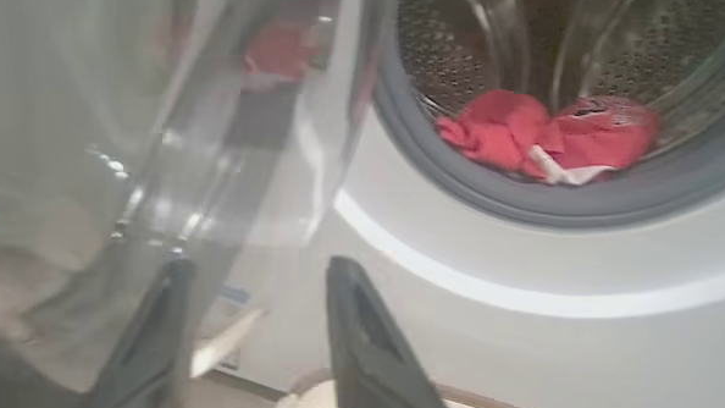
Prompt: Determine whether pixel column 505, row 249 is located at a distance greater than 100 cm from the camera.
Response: no

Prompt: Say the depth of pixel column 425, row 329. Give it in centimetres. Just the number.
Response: 60.3

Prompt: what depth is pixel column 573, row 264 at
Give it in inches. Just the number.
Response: 22.2

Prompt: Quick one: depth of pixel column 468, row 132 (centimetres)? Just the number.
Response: 60.2

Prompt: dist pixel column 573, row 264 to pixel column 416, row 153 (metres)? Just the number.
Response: 0.173

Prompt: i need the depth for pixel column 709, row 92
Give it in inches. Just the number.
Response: 21.2

